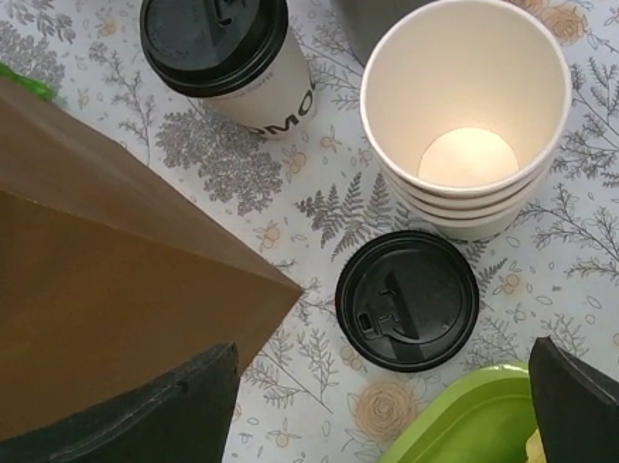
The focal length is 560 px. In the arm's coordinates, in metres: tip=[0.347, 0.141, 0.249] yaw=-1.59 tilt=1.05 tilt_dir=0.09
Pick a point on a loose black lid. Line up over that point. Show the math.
Loose black lid: pixel (407, 299)
Spot straight below the gripper: (451, 371)
Offset right in the picture: about -0.027 m
Offset up in the picture: about 0.045 m
Picture right, in the arm's axes = (cos(yaw), sin(yaw)) = (cos(-1.59), sin(-1.59)) = (-0.019, -1.000)
Picture up, in the arm's axes = (-sin(yaw), cos(yaw)) = (1.000, -0.019)
Move = offset right * picture right + offset up * picture up = -0.027 * (-0.019, -1.000) + 0.045 * (1.000, -0.019) = (0.046, 0.026) m
Target = tip + move = (0.347, 0.141) + (0.046, 0.026) = (0.393, 0.167) m
Distance to move = sqrt(0.046^2 + 0.026^2) = 0.053 m
Lined up before moving (within 0.02 m)? 0.053 >= 0.02, so no
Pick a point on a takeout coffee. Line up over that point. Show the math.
Takeout coffee: pixel (226, 38)
Spot straight below the gripper: (451, 371)
Offset right in the picture: about -0.110 m
Offset up in the picture: about 0.178 m
Picture right, in the arm's axes = (cos(yaw), sin(yaw)) = (cos(-1.59), sin(-1.59)) = (-0.019, -1.000)
Picture up, in the arm's axes = (-sin(yaw), cos(yaw)) = (1.000, -0.019)
Move = offset right * picture right + offset up * picture up = -0.110 * (-0.019, -1.000) + 0.178 * (1.000, -0.019) = (0.180, 0.107) m
Target = tip + move = (0.347, 0.141) + (0.180, 0.107) = (0.527, 0.248) m
Distance to move = sqrt(0.180^2 + 0.107^2) = 0.209 m
Lined up before moving (within 0.02 m)? 0.209 >= 0.02, so no
